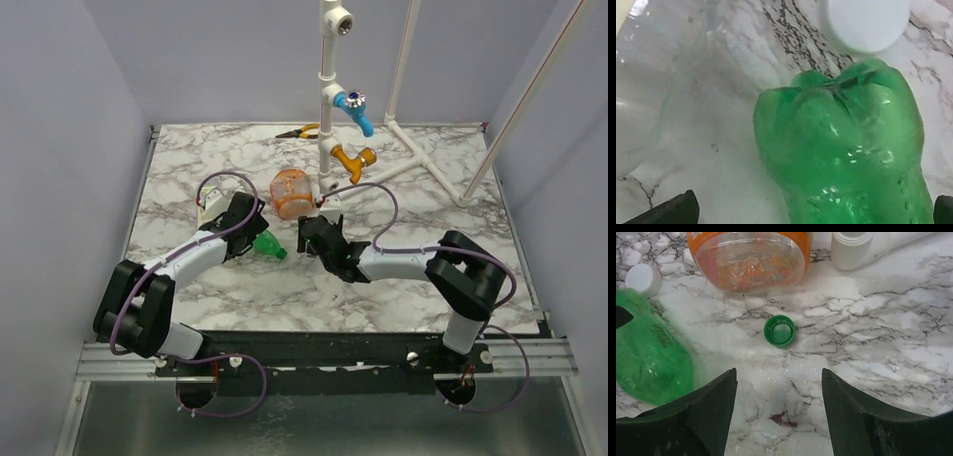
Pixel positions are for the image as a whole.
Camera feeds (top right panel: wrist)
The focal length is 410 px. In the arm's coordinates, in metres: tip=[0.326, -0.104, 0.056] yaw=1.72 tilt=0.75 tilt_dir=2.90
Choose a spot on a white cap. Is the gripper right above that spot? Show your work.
White cap: pixel (862, 5)
Where the gripper would land: (814, 204)
Error right in the image ≈ 0.031 m
Error up in the image ≈ 0.075 m
Image right, in the arm's axes = (cos(yaw), sin(yaw)) = (cos(1.72), sin(1.72)) = (-0.149, 0.989)
Image up, in the arm's axes = (-sin(yaw), cos(yaw)) = (-0.989, -0.149)
Move = error right * image right + error up * image up = 0.031 * (-0.149, 0.989) + 0.075 * (-0.989, -0.149) = (-0.079, 0.019) m
Target = tip + move = (0.326, -0.104) + (-0.079, 0.019) = (0.247, -0.085) m
Length of the move = sqrt((-0.079)^2 + 0.019^2) = 0.081 m
Lined up (within 0.02 m)? 0.081 >= 0.02, so no
